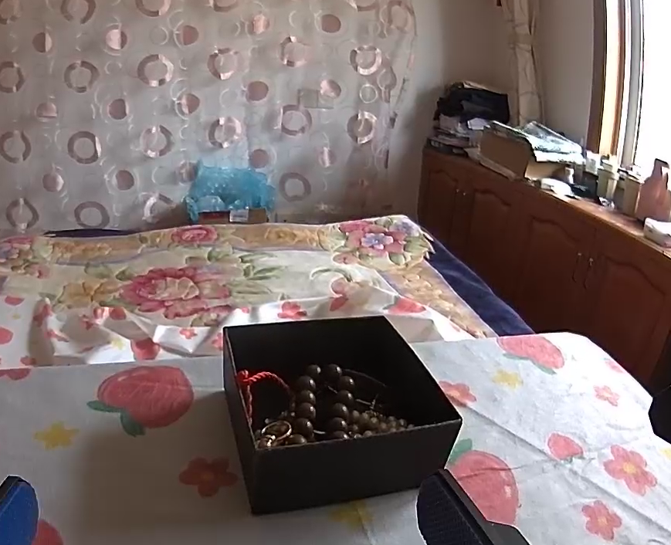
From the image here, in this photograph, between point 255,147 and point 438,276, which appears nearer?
point 438,276

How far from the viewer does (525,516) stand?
27.0cm

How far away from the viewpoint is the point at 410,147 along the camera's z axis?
2349 mm

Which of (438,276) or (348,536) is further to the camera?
(438,276)

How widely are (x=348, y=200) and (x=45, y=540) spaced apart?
213.5 cm

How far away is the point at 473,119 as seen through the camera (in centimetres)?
212.8

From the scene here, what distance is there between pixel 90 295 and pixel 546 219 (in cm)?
152.1

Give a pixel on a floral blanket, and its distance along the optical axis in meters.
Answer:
(200,274), 1.205 meters

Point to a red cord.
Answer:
(245, 380)

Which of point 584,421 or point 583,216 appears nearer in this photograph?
point 584,421

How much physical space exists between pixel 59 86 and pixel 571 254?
82.16 inches

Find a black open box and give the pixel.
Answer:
(353, 463)

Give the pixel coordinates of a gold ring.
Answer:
(273, 433)

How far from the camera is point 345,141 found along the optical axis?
2.198m

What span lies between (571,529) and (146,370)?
1.149ft

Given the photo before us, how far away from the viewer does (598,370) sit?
44.9 cm

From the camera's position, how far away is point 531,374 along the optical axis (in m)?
0.428

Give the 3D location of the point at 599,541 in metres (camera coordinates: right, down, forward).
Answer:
(0.192, 0.166, 0.249)

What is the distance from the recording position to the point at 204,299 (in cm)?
107.7

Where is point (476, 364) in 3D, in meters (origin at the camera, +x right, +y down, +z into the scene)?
(0.135, 0.082, 0.431)

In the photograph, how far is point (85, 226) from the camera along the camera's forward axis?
76.12 inches
